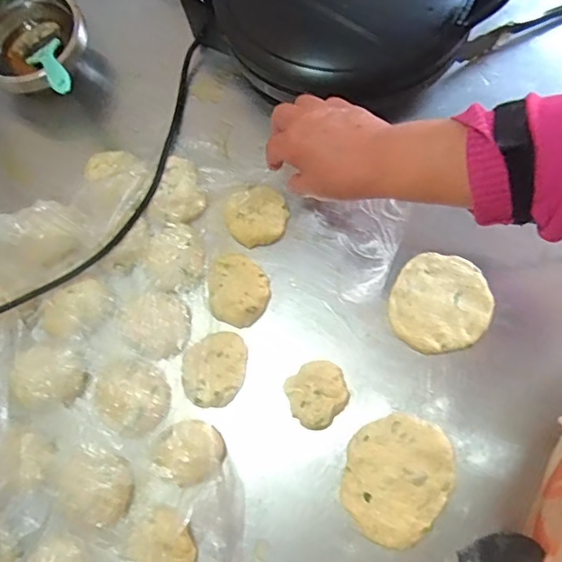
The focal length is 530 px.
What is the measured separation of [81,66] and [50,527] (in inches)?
21.03

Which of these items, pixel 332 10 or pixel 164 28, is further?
pixel 164 28

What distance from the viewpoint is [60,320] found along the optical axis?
1.762 ft

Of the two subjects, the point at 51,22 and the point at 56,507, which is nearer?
the point at 56,507

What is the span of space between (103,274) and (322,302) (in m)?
0.236

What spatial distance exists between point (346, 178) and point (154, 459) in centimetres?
30.8

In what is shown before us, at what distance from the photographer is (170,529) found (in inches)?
19.10

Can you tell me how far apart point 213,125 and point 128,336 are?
0.853 feet

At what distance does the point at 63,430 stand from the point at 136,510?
10.3 centimetres

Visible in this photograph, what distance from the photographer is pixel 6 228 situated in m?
0.482

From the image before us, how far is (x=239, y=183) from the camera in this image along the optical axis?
567 millimetres

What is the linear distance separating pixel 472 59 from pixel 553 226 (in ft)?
1.028

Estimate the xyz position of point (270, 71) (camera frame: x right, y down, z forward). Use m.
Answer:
(-0.010, -0.213, 0.540)

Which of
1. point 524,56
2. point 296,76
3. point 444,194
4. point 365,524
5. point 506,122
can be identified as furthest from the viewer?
point 524,56

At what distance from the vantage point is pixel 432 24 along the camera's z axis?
521 mm

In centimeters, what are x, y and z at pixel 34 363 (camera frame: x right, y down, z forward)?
(-24.3, 8.2, 52.5)

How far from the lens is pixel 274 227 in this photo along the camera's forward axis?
0.562 metres

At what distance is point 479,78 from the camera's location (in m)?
0.602

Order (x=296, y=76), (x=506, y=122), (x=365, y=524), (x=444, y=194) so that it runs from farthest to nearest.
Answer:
(x=296, y=76)
(x=365, y=524)
(x=444, y=194)
(x=506, y=122)

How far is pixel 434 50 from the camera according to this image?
518 mm

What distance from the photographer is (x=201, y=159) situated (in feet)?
1.953

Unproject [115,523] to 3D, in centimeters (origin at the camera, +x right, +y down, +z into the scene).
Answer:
(-15.0, 21.9, 47.9)

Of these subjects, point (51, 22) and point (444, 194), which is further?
point (51, 22)
